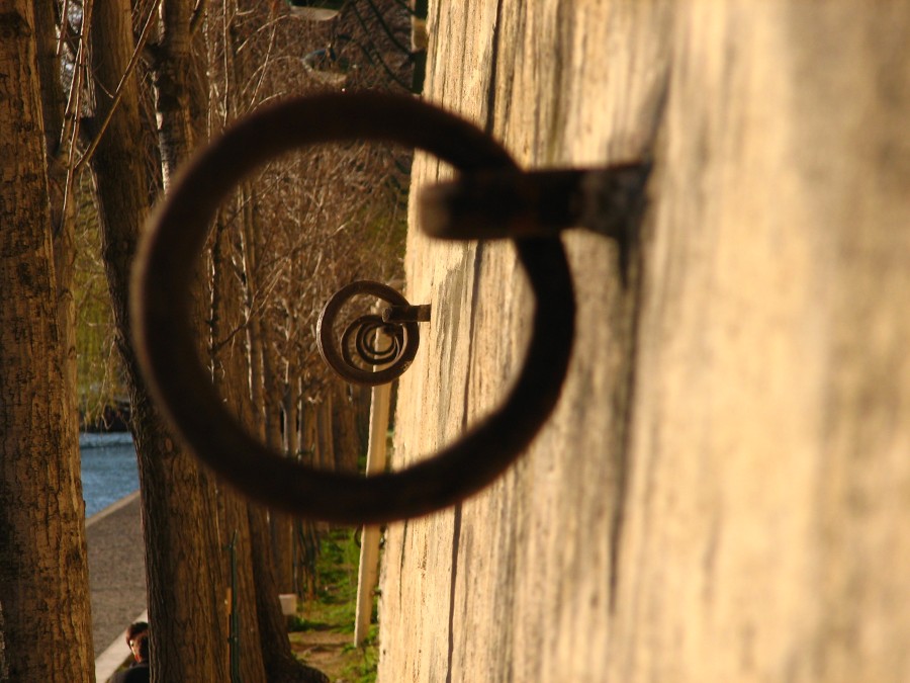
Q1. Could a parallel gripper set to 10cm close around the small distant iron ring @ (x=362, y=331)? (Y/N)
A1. N.

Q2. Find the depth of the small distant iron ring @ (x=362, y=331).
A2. Approximately 164.5in.

